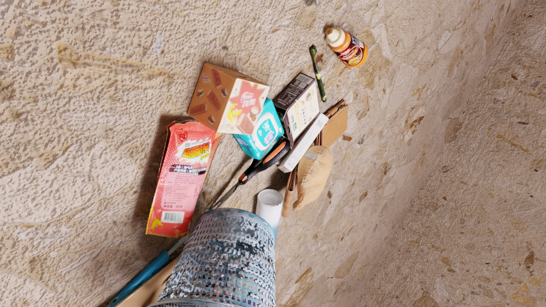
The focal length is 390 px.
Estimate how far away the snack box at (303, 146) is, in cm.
94.9
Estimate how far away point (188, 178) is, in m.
0.65
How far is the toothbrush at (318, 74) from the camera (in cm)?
91.9
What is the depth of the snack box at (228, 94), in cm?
66.5
